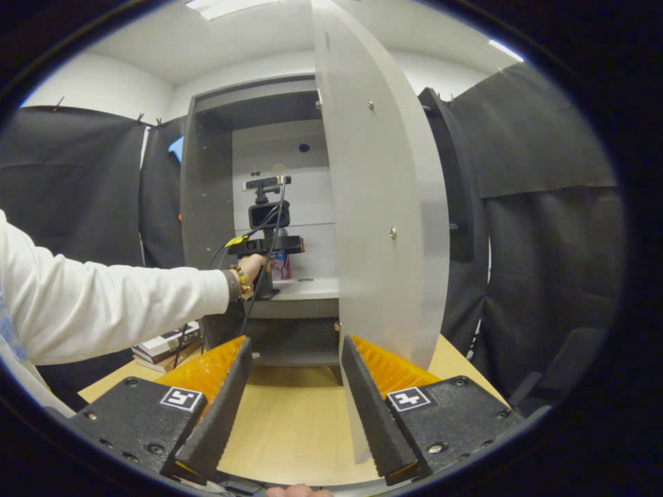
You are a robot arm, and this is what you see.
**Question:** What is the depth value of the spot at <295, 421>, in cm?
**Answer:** 35.6 cm

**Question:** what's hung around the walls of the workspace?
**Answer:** black fabric or sheeting

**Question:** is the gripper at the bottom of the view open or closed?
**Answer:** It's open, with a clear gap between the two jaws.

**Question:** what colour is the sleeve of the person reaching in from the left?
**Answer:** white

